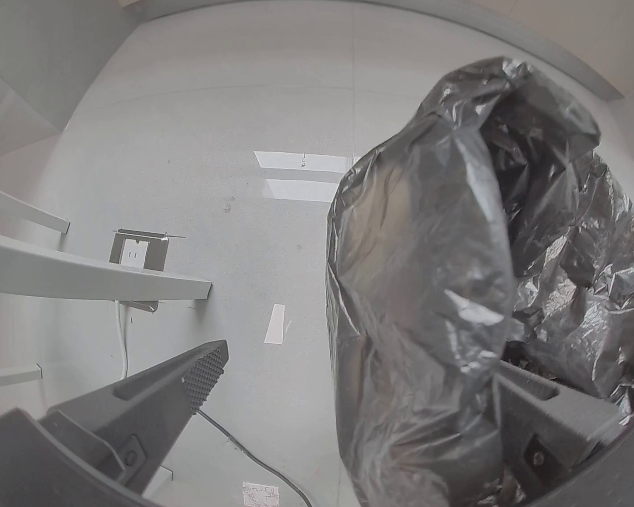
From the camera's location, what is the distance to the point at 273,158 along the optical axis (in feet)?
1.148

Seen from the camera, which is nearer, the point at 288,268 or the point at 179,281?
the point at 179,281

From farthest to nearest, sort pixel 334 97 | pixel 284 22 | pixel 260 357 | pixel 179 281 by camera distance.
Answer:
pixel 284 22
pixel 334 97
pixel 260 357
pixel 179 281

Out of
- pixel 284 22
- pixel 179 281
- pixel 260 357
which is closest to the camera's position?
pixel 179 281

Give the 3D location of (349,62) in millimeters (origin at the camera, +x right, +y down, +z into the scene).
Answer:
(66, -411, 395)

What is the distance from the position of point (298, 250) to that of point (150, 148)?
35.2 cm

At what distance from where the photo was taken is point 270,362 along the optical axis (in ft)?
0.965

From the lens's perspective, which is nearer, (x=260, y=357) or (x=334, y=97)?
(x=260, y=357)

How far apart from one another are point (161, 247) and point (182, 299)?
13.6cm

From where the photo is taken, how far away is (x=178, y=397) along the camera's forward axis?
0.065m

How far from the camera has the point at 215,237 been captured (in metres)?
0.326

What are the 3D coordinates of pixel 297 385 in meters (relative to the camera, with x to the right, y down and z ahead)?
(-0.028, 0.178, 0.288)

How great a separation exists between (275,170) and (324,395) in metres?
0.335

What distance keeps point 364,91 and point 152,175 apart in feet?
1.404

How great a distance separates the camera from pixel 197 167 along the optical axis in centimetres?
34.9

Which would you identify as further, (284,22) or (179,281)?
(284,22)

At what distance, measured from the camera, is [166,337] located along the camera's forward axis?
296mm

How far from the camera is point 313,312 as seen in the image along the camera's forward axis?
308 mm

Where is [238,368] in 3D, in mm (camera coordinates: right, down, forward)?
(-107, 158, 292)

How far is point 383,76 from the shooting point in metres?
0.387

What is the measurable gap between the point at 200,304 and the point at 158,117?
390mm

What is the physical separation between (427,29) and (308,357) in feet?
2.815

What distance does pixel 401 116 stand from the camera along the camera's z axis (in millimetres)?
366
